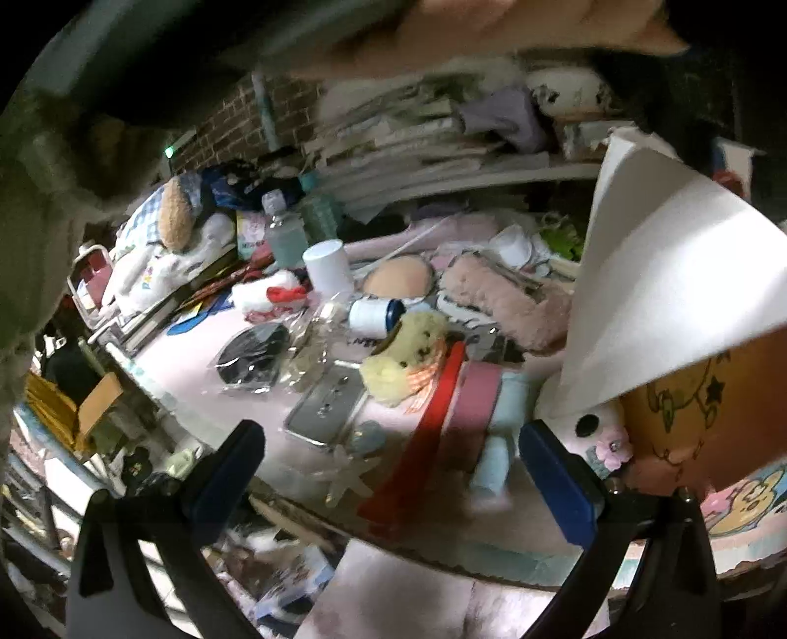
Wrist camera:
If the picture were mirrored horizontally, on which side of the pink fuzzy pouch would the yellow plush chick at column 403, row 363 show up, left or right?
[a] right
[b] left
a
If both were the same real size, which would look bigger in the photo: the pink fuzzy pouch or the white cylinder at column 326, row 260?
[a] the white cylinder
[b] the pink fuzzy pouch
b
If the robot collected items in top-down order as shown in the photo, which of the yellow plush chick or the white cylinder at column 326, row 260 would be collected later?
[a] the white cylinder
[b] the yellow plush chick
b
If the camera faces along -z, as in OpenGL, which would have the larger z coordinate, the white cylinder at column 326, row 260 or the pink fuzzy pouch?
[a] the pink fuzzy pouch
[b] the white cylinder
a
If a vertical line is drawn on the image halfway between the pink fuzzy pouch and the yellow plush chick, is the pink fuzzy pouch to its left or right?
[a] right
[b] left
a
